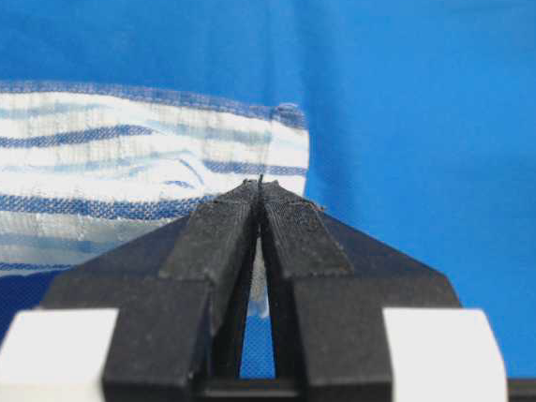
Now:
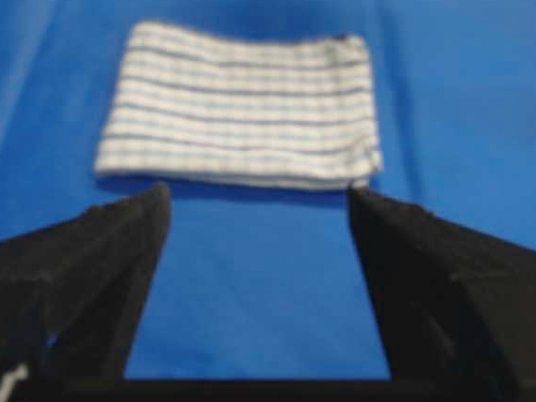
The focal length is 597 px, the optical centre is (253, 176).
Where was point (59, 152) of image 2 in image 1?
out of view
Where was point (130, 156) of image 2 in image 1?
out of view
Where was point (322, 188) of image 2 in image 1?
out of view
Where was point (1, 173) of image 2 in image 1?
out of view
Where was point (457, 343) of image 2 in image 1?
on the gripper
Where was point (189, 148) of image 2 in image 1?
out of view
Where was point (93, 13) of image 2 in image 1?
out of view
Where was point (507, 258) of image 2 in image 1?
on the gripper
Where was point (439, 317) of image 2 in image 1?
on the gripper
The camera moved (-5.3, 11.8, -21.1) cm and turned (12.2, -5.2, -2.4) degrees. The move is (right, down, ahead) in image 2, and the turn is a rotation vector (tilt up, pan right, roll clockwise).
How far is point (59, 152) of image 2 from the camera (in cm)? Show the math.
In image 1: out of view, so can't triangulate
Depth by eye ~ 39.9 cm
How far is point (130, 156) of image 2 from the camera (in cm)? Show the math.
In image 1: out of view, so can't triangulate
Depth by eye ~ 39.1 cm
